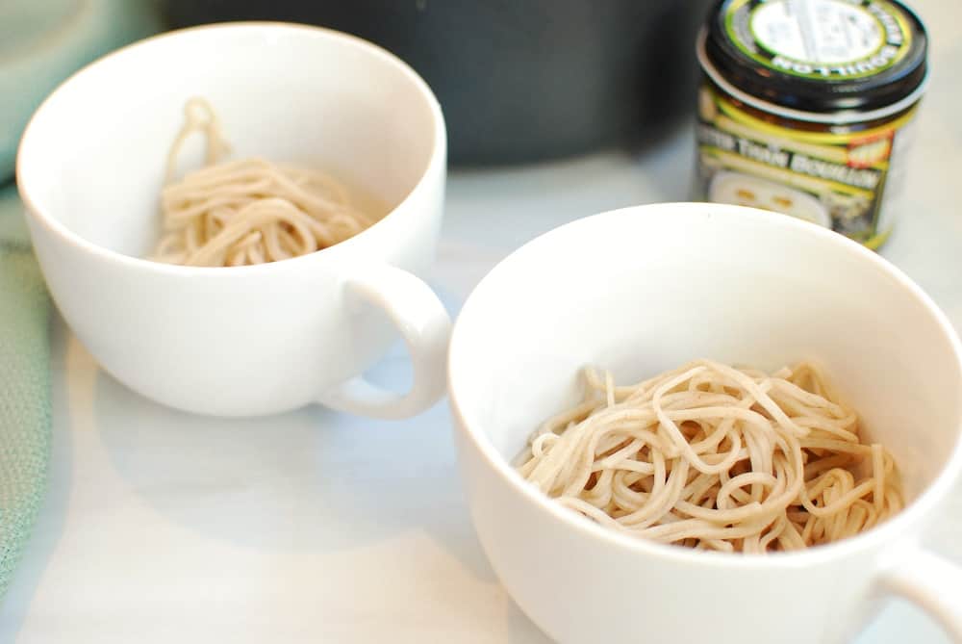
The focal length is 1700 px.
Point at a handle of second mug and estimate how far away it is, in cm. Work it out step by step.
Pixel: (416, 335)
Opposite edges: (389, 418), (410, 273)
Apparent span = sqrt((410 - 389)**2 + (418 - 273)**2) = 147 px
Actual span ~ 3.9 cm
Depth = focal length * actual span / apparent span = 1700 * 3.9 / 147 = 45.1 cm
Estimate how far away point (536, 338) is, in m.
0.47
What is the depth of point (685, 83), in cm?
59.5
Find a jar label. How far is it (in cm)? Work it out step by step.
Pixel: (801, 168)
Opposite edges: (697, 143), (899, 190)
Apparent span = sqrt((899 - 697)**2 + (190 - 143)**2) = 207 px
Actual span ~ 6.5 cm
Depth = focal length * actual span / apparent span = 1700 * 6.5 / 207 = 53.4 cm
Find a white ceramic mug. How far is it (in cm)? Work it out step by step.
Pixel: (242, 303)
Opposite edges: (29, 124), (447, 318)
Apparent span = sqrt((447 - 29)**2 + (318 - 124)**2) = 461 px
Actual span ~ 13.5 cm
Depth = focal length * actual span / apparent span = 1700 * 13.5 / 461 = 49.8 cm
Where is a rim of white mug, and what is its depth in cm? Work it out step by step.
Pixel: (238, 269)
Opposite edges: (21, 196), (443, 113)
Apparent span = sqrt((443 - 21)**2 + (196 - 113)**2) = 430 px
Actual span ~ 12.4 cm
Depth = focal length * actual span / apparent span = 1700 * 12.4 / 430 = 49.0 cm
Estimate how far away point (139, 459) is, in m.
0.51
